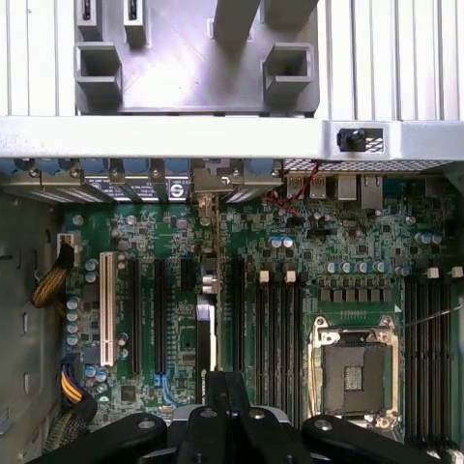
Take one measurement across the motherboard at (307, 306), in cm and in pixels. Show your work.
True size ~ 30.2 cm
Endpoints: (67, 299), (440, 310)
Apparent size = sqrt((440 - 67)**2 + (310 - 299)**2) = 373 px
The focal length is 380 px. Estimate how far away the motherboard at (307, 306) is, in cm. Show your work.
Depth = focal length * true size / apparent size = 380 * 30.2 / 373 = 30.8 cm
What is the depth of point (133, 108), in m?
0.319
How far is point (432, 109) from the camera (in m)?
0.338
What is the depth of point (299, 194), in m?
0.291
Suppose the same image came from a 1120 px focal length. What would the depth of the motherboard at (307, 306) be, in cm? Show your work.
Depth = focal length * true size / apparent size = 1120 * 30.2 / 373 = 90.7 cm
